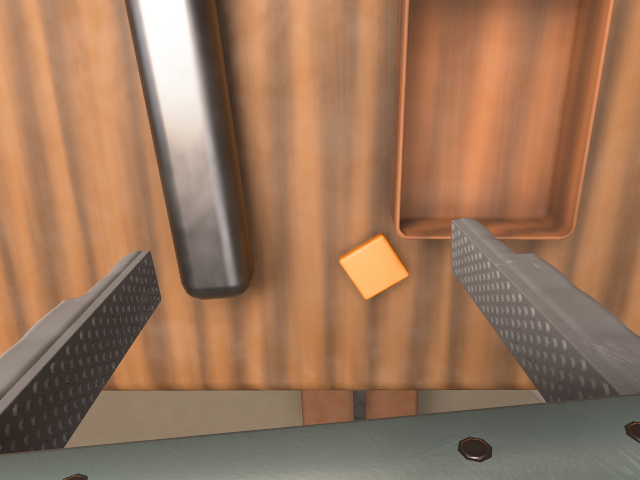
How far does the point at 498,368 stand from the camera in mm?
444

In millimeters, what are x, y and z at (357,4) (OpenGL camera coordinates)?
(27, 173, -350)

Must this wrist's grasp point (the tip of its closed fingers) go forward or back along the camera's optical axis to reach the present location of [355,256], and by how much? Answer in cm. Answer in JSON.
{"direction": "forward", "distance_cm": 19.6}

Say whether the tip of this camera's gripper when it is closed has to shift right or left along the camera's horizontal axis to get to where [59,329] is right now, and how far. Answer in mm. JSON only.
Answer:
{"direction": "left", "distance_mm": 69}

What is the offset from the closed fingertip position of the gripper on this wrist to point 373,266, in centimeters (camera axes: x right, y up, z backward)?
(5.3, -1.4, -19.8)

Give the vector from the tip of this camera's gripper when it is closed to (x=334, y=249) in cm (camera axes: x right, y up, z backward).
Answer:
(2.0, 0.1, -20.5)

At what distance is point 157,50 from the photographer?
0.324 metres

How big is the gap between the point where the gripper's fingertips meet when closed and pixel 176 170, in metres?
0.183

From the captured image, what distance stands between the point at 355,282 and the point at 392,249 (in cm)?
4.3

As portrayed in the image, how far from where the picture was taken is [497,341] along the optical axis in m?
0.435

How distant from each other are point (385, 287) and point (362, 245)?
0.043 metres

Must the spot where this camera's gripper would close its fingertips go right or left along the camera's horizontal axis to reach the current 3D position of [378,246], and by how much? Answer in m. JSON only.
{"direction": "right", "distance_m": 0.056}

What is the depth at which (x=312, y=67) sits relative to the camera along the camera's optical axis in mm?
365

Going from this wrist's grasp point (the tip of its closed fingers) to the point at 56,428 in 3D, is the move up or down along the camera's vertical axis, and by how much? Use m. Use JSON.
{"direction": "down", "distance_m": 0.041}

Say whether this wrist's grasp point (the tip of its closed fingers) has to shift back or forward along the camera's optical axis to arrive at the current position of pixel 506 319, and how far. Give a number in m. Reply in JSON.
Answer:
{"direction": "back", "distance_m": 0.060}

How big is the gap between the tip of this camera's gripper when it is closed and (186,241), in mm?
188

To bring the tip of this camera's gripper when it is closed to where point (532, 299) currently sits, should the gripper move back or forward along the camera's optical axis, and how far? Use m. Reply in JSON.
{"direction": "back", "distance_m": 0.077}

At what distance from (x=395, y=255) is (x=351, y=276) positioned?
4.2 cm

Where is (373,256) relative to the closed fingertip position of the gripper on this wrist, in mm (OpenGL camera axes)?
(52, -5, -195)

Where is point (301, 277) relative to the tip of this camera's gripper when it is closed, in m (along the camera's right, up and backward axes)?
(-0.009, -0.024, -0.215)
